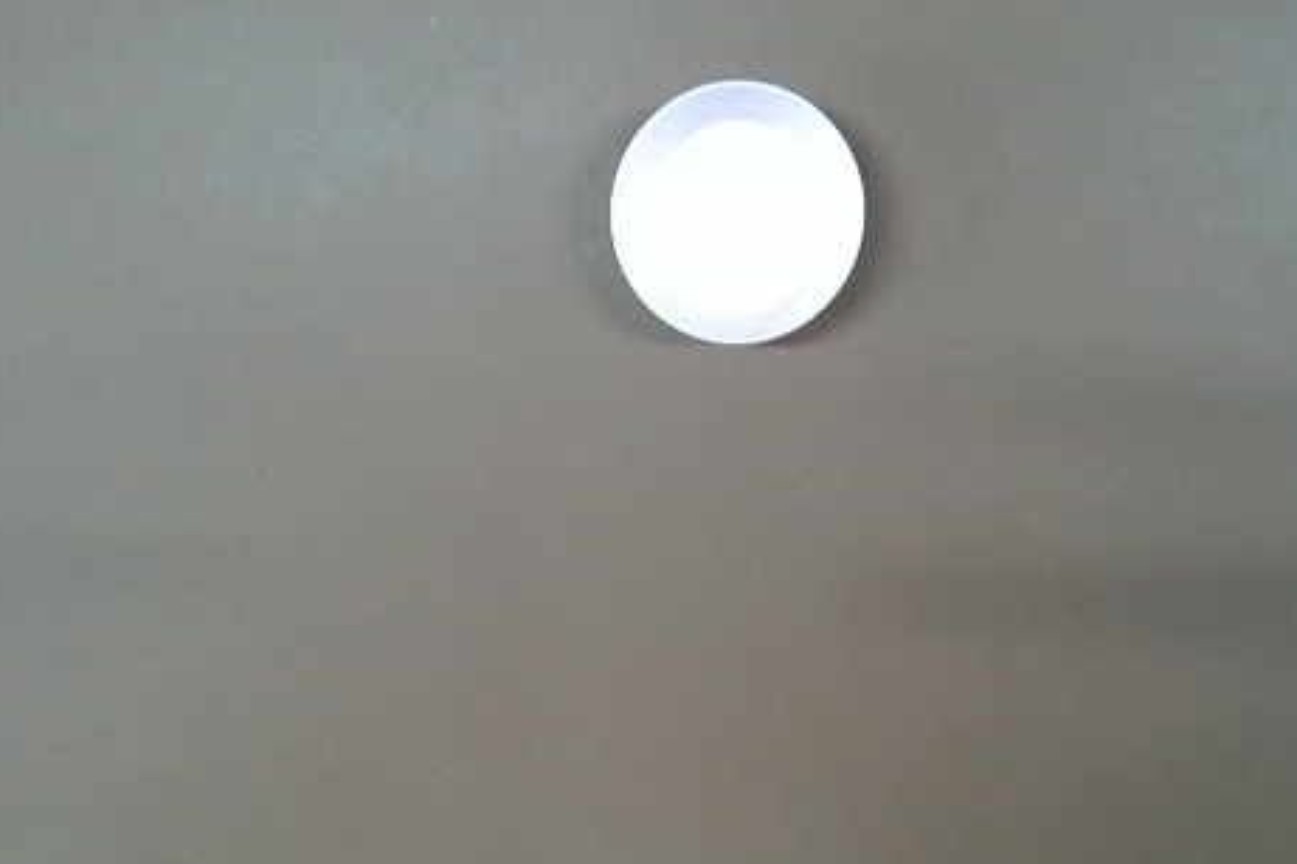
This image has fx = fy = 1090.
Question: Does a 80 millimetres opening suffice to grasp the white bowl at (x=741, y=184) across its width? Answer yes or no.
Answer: no

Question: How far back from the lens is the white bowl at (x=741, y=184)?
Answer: 54.6 centimetres

